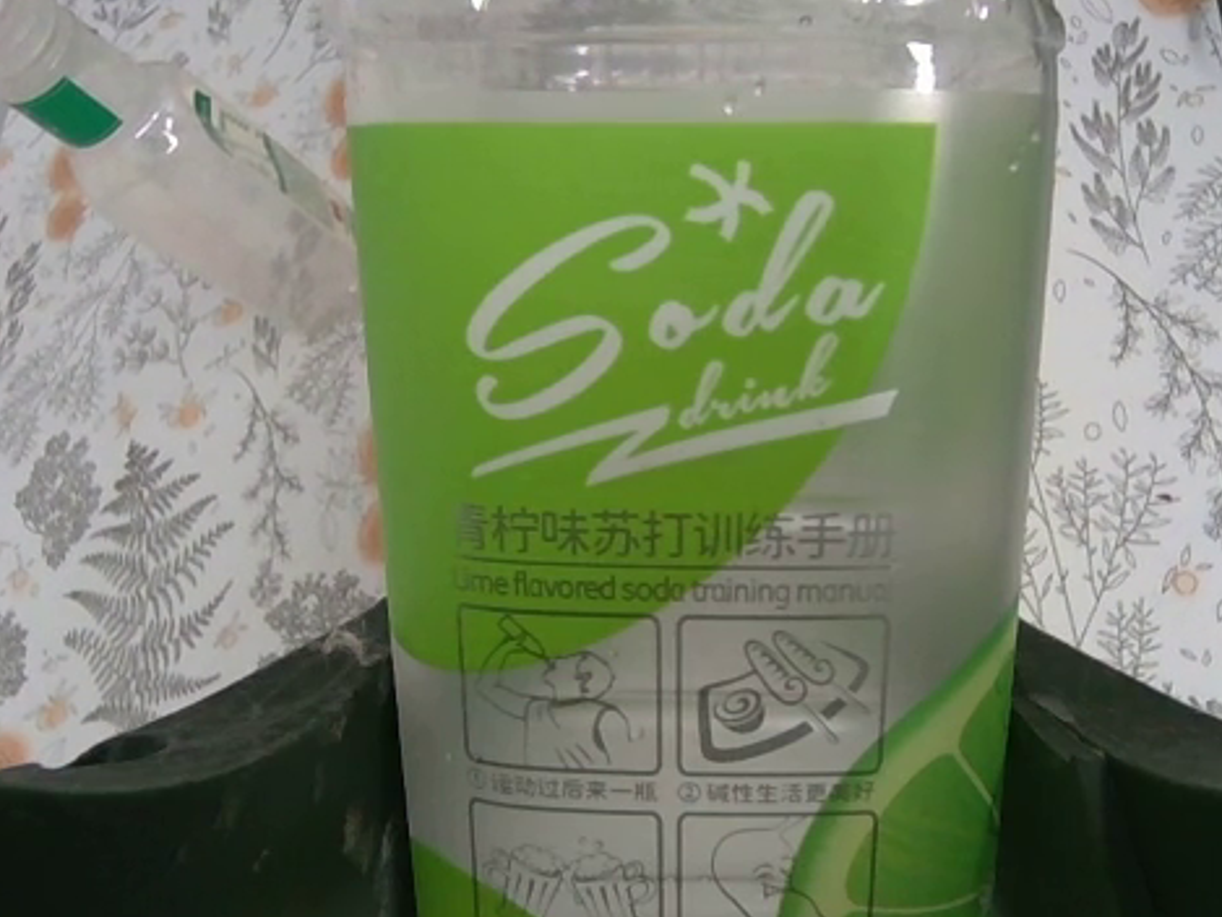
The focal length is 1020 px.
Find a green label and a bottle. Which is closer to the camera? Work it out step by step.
Green label: pixel (629, 319), depth ≈ 6.9 cm
Bottle: pixel (165, 157), depth ≈ 39.6 cm
Depths: 6.9 < 39.6
Answer: green label
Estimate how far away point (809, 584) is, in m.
0.07
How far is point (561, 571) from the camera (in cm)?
7.3
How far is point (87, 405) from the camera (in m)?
0.55
